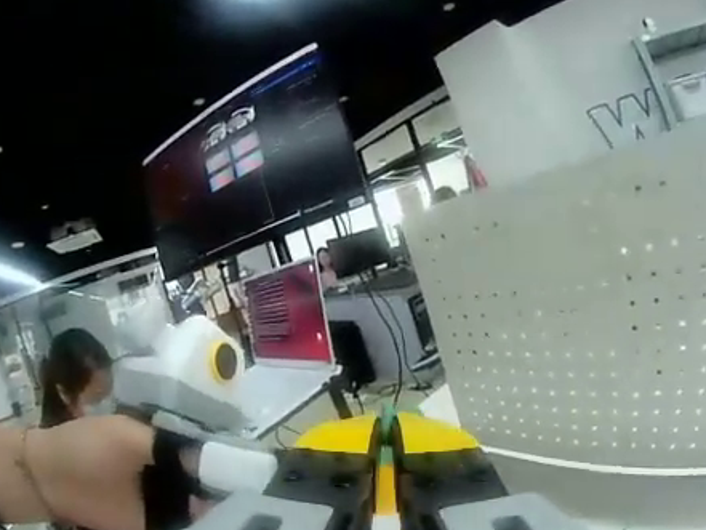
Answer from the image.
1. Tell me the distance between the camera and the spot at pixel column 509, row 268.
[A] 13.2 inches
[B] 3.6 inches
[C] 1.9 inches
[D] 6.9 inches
A
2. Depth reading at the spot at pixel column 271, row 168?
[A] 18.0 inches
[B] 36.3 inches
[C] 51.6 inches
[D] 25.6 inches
D
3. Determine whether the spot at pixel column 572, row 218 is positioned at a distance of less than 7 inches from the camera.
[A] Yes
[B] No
B
